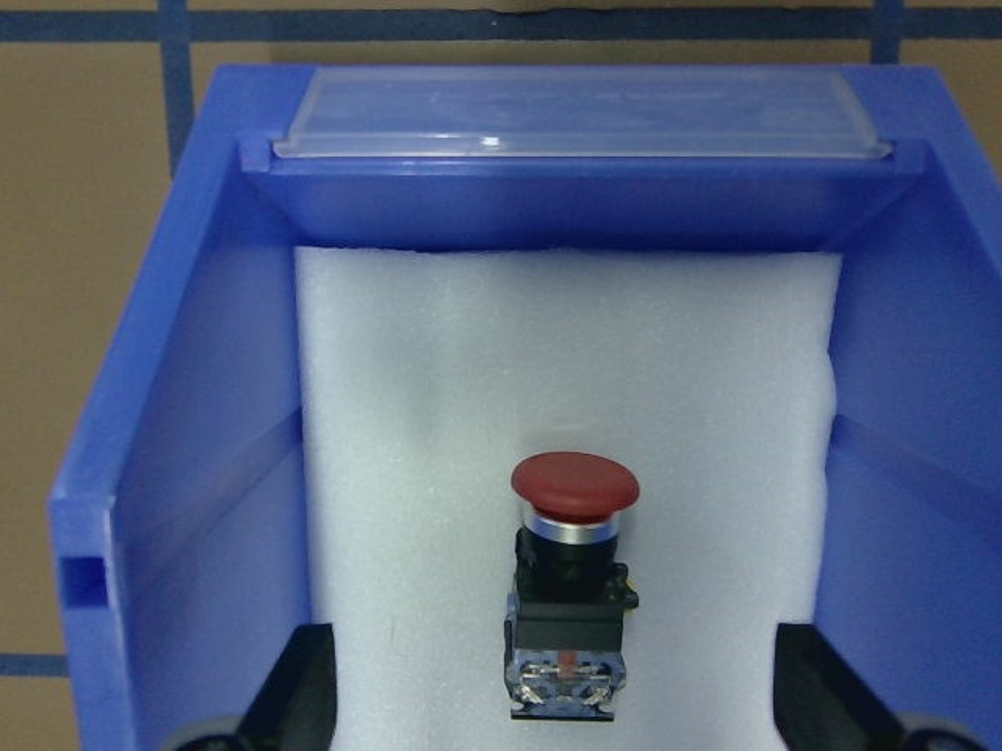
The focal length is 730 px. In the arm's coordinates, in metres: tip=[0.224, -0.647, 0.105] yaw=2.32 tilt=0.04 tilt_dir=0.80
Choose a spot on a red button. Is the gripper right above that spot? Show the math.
Red button: pixel (580, 488)
Going straight down, the gripper lands at: (548, 548)
Error right in the picture ≈ 0.009 m
Error up in the picture ≈ 0.019 m
Picture right, in the arm's axes = (cos(yaw), sin(yaw)) = (cos(2.32), sin(2.32)) = (-0.681, 0.732)
Picture up, in the arm's axes = (-sin(yaw), cos(yaw)) = (-0.732, -0.681)
Move = error right · picture right + error up · picture up = 0.009 · (-0.681, 0.732) + 0.019 · (-0.732, -0.681) = (-0.020, -0.006) m
Goal = tip + move = (0.224, -0.647) + (-0.020, -0.006) = (0.204, -0.653) m
Length of the move = √((-0.020)² + (-0.006)²) = 0.021 m
Lined up (within 0.02 m)? 0.021 ≥ 0.02, so no
